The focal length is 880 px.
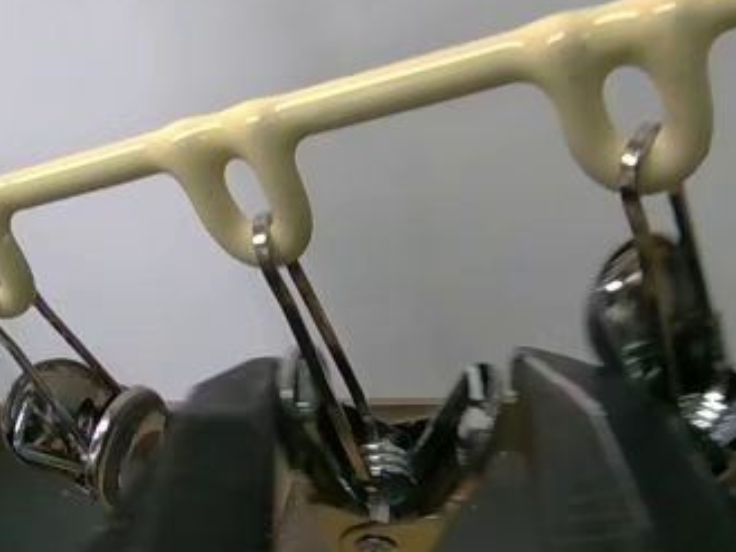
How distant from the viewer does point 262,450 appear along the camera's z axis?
0.080 m

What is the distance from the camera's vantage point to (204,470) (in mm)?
76

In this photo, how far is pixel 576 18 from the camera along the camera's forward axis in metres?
0.103

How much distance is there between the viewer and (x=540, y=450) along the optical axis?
9.6cm

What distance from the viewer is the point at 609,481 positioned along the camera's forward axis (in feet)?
0.247

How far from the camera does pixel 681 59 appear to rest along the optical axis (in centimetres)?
10.2

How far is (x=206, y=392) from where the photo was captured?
3.64 inches

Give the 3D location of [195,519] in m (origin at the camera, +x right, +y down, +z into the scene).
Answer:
(-0.014, 0.020, 0.070)

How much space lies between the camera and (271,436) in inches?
3.28

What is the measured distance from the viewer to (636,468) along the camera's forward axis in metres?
0.074
